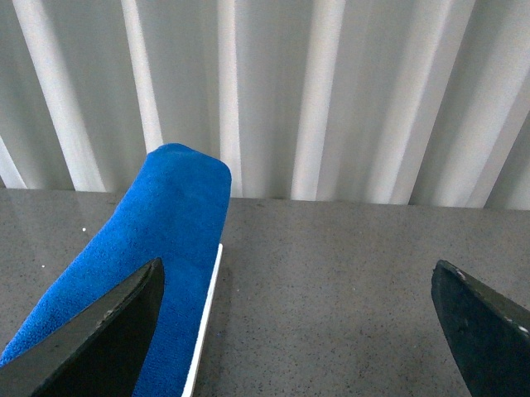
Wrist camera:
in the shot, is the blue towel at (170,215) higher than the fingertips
Yes

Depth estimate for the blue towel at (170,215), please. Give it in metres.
Approx. 0.325 metres

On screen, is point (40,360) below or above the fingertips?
Below

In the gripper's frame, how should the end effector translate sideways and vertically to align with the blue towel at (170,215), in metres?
Left 0.102 metres, down 0.104 metres

